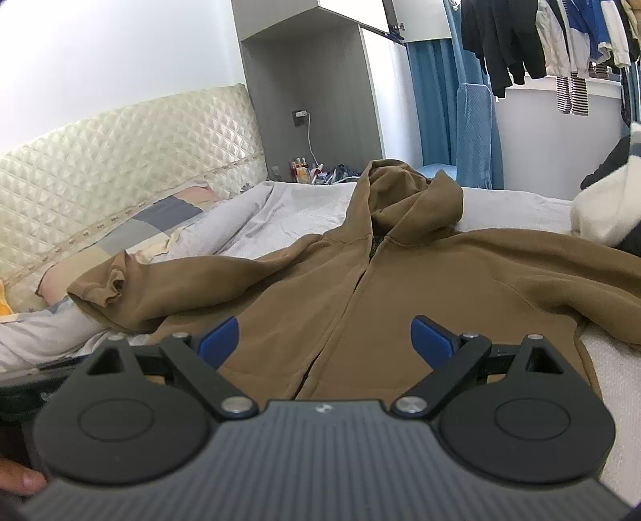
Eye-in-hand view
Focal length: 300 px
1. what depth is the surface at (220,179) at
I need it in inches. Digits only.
47.8
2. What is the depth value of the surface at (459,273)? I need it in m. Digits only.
0.442
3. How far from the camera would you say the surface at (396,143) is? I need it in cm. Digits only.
170.3
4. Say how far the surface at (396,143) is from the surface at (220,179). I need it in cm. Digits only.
107.0
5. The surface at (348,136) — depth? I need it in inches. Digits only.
63.4
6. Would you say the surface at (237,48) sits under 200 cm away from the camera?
Yes
